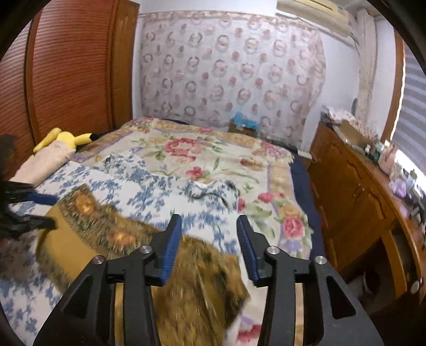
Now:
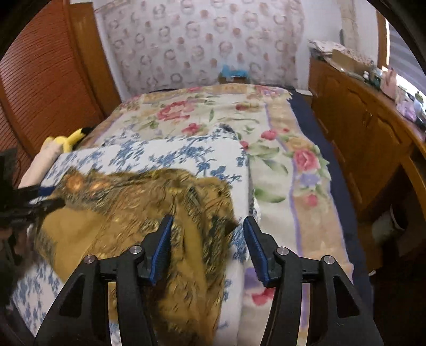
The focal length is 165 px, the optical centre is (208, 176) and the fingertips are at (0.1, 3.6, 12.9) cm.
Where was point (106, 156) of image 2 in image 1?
[123, 191]
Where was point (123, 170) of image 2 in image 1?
[143, 217]
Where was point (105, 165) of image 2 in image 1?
[122, 202]
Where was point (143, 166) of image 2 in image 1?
[163, 220]
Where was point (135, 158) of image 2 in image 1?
[155, 207]
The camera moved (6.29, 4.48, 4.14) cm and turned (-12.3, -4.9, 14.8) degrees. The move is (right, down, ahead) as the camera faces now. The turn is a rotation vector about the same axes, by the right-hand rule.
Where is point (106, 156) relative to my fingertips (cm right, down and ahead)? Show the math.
In image 1: (123, 191)
Lens distortion: too large to triangulate
Depth ≈ 28.1 cm
Right of the camera ≈ -20.5 cm
Down from the camera ≈ -4.0 cm
From the fingertips = (right, down, depth) − fingertips = (-20.5, -4.0, 28.1) − (0.1, 3.6, 12.9) = (-20.6, -7.6, 15.2) cm
Is that point where the fingertips would close? no
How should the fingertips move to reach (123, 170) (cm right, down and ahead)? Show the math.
In image 1: (143, 217)
Lens distortion: too large to triangulate
Depth ≈ 24.2 cm
Right of the camera ≈ -13.8 cm
Down from the camera ≈ -0.9 cm
From the fingertips = (right, down, depth) − fingertips = (-13.8, -0.9, 24.2) − (0.1, 3.6, 12.9) = (-13.9, -4.5, 11.3) cm
Is that point where the fingertips would close? no
